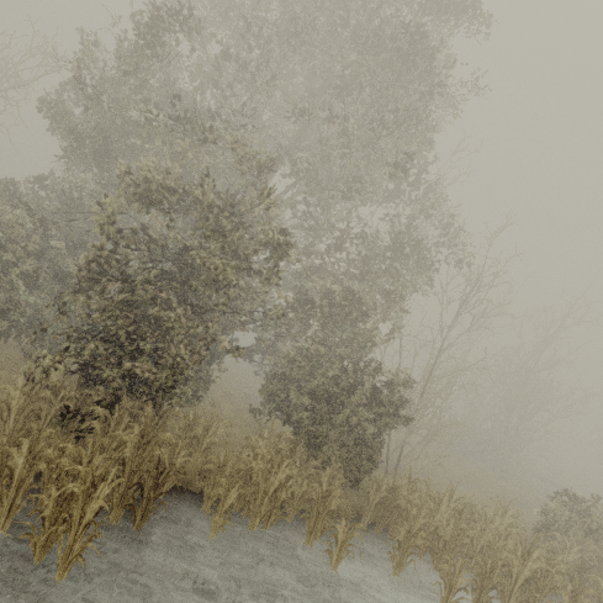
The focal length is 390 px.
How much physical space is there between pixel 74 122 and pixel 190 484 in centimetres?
1105

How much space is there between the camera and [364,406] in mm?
11191

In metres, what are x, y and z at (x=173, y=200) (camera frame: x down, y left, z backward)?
(-2.12, 2.75, -8.37)

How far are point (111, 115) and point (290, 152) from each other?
18.9 feet

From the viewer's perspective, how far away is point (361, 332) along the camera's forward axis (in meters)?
13.9

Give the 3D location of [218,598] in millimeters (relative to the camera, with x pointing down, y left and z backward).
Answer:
(4550, 1266, -5664)

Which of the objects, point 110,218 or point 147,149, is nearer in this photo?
point 110,218

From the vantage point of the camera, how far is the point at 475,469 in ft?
88.0

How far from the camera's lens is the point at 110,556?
5613mm

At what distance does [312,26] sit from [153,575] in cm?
1371

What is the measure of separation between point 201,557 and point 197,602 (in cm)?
108

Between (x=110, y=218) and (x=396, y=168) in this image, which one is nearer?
(x=110, y=218)

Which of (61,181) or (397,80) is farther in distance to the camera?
(61,181)

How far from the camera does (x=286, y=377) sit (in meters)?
12.7

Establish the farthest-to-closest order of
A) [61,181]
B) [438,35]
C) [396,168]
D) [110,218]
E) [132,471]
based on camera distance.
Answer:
1. [61,181]
2. [438,35]
3. [396,168]
4. [110,218]
5. [132,471]

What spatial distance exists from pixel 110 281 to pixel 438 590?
9.94 m

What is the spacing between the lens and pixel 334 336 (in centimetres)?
1361

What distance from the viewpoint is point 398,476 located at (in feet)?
54.4

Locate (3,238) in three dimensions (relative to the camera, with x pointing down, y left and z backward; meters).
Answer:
(-1.75, 8.43, -10.71)

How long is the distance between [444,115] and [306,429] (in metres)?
15.9

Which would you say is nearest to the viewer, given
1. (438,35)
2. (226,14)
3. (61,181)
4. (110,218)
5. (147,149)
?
(110,218)

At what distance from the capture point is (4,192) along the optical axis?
13448 mm

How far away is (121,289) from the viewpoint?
27.3ft
